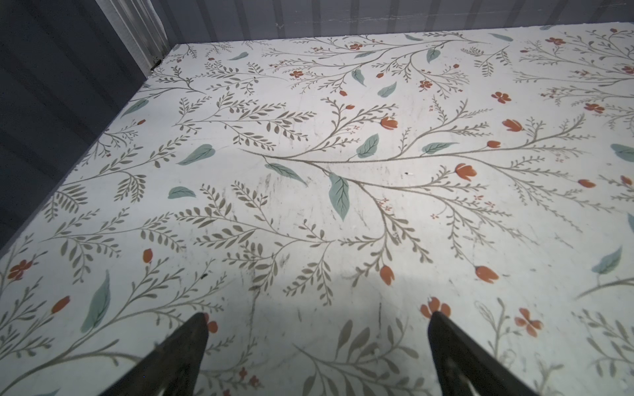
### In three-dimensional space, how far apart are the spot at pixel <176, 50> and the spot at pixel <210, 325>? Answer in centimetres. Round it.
I'd say 35 centimetres.

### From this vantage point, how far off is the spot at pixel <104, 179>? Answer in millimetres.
Estimated at 189 millimetres.

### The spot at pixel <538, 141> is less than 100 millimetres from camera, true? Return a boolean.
False

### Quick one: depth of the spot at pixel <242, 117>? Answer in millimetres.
225 millimetres from the camera.

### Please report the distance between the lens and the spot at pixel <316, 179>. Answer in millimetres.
Close to 176 millimetres.

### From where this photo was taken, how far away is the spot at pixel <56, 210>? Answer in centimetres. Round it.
About 17 centimetres.

